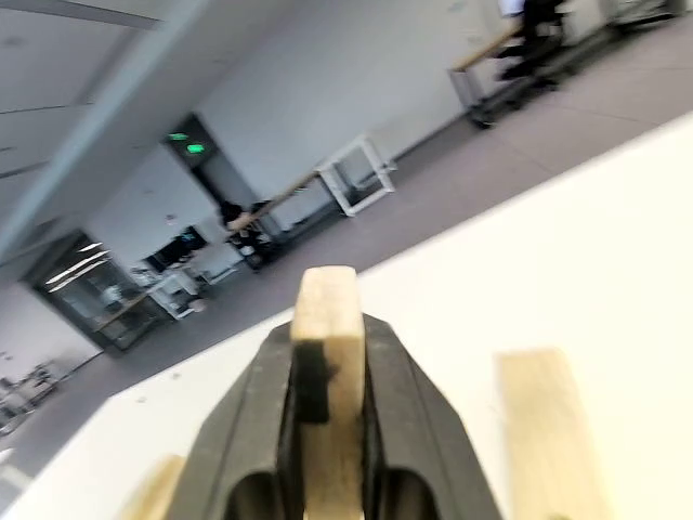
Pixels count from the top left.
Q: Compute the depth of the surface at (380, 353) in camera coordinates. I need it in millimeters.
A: 72 mm
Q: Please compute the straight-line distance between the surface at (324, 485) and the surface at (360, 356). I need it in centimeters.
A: 3.1 cm
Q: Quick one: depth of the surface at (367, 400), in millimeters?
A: 66 mm
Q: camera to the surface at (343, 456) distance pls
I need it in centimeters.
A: 6.9 cm
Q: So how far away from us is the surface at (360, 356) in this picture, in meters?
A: 0.064 m
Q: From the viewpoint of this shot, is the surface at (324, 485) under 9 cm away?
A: yep
